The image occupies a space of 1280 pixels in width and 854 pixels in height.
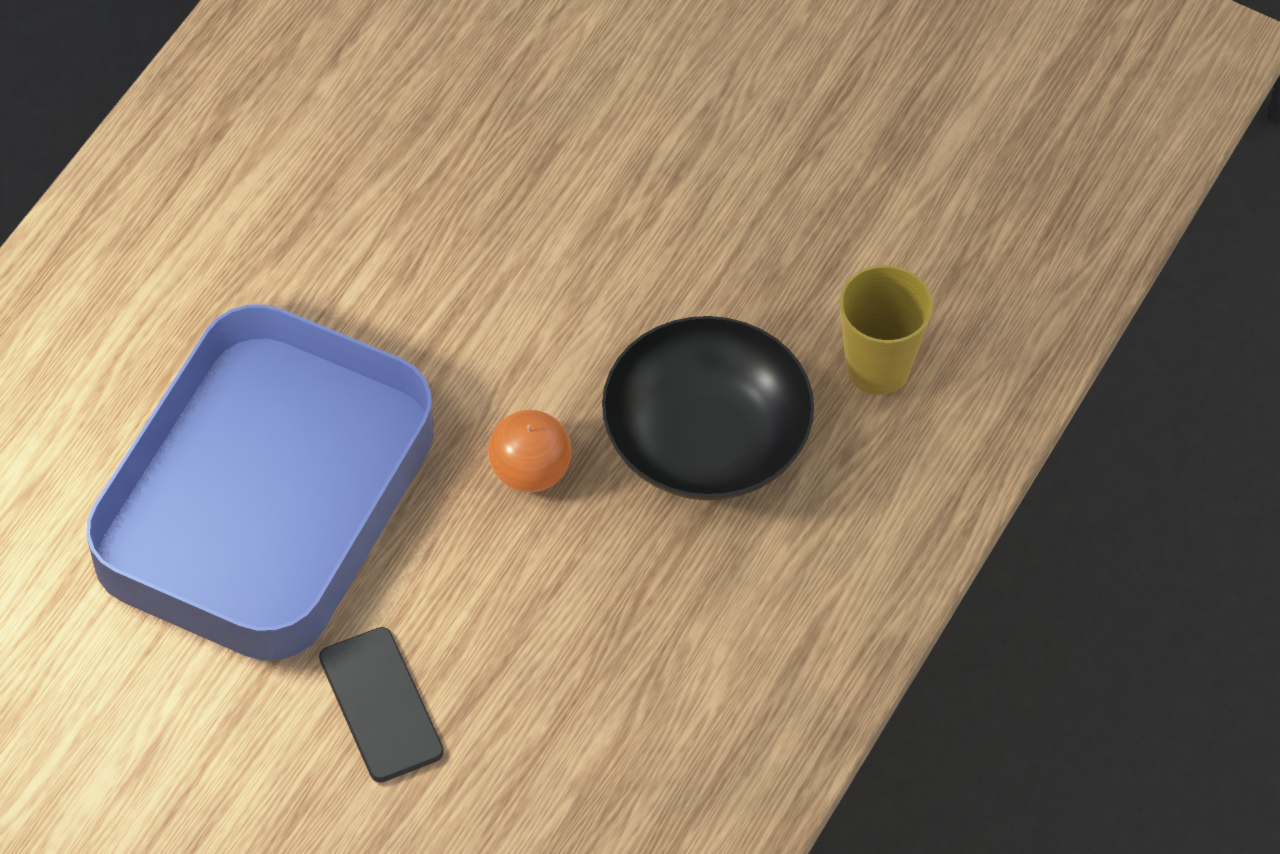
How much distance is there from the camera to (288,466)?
11.241 ft

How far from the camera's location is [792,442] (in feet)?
11.206

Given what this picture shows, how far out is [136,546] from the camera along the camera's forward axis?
3380 millimetres

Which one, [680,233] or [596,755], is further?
[680,233]

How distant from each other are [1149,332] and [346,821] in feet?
4.861

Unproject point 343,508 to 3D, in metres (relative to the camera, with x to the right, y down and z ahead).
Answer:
(-0.277, 0.076, 3.403)

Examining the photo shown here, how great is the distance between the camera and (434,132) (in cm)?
363.2

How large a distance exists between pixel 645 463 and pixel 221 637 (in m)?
0.429

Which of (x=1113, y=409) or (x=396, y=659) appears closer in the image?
(x=396, y=659)

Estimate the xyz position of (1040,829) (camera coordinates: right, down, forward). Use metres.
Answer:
(0.441, 0.443, 4.007)

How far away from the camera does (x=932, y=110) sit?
143.78 inches

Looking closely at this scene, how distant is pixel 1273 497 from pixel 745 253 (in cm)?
95.5

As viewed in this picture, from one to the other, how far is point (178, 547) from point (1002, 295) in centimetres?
83.2

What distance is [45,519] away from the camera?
3.397 meters

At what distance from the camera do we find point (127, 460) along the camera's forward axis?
11.049 ft

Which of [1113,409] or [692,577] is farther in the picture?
[1113,409]

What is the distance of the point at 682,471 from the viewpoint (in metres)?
3.425
